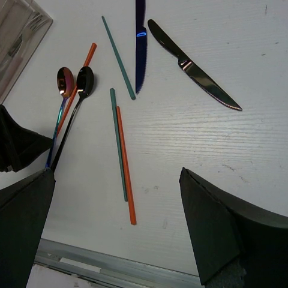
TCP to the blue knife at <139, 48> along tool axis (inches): 11.5
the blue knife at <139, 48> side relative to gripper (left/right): right
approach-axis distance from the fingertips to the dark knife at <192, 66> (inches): 9.0
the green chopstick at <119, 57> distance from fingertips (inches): 12.1
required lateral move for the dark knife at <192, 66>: right
